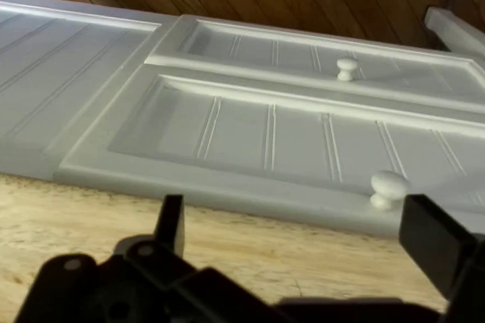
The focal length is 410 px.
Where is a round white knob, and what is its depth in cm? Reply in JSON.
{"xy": [389, 182], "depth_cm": 27.6}
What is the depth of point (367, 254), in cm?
23.9
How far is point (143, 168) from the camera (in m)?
0.296
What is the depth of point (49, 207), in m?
0.249
